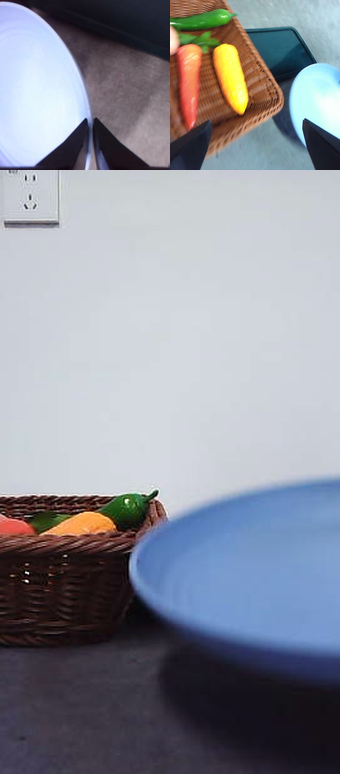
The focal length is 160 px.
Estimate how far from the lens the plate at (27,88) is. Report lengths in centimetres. ~16.7 centimetres
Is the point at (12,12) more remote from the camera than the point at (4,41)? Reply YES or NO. NO
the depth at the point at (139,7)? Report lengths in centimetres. ~17.3 centimetres
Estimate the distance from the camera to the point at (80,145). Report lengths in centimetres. ~8.1 centimetres
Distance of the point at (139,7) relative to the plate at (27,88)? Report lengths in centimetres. ~14.8 centimetres
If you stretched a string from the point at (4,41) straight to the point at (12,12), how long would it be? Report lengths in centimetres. ~3.7 centimetres
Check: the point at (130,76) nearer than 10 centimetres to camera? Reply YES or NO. NO
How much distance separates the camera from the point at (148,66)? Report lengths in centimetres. ~17.8 centimetres
